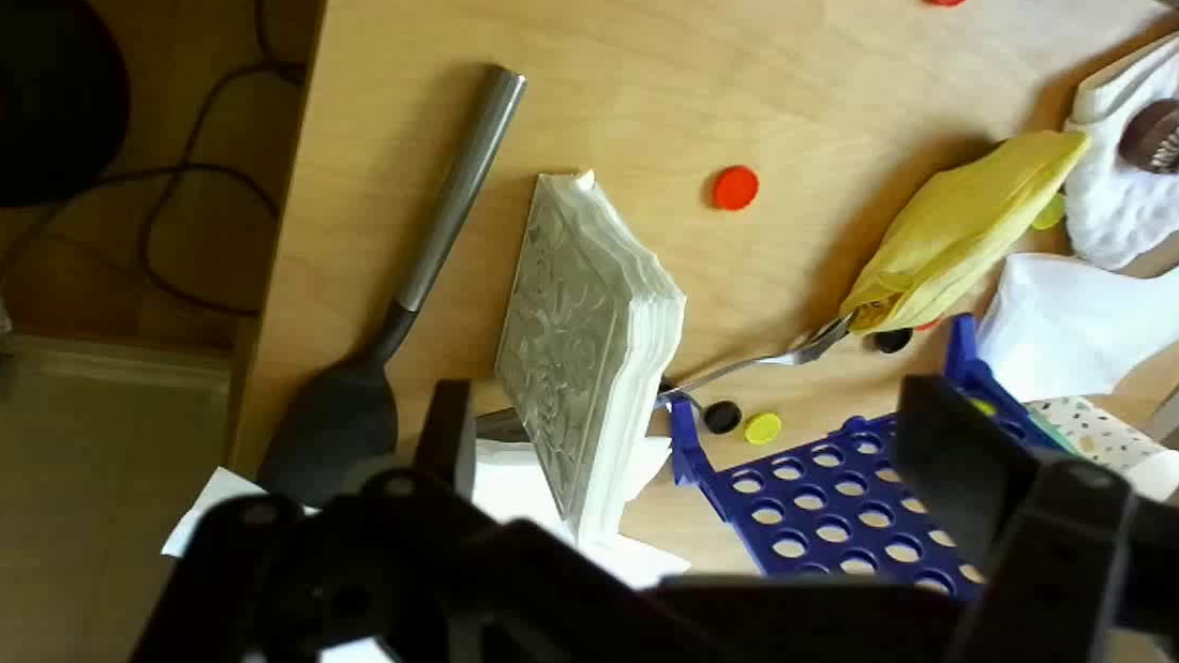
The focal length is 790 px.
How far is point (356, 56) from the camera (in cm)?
43.2
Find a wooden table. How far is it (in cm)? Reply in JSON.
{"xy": [644, 32], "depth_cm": 47.1}
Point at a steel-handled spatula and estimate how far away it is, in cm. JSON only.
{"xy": [422, 268], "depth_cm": 49.6}
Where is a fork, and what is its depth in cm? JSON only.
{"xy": [817, 341], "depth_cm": 63.3}
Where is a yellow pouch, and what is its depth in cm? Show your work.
Position in the image: (966, 228)
Endpoints: (922, 186), (996, 261)
Apparent span = √((996 - 922)² + (261 - 186)²) = 105 px
True span ≈ 7.7 cm
Distance = focal length × true span / apparent span = 790 × 7.7 / 105 = 57.9 cm
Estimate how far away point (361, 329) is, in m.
0.53
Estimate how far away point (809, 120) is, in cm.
52.9
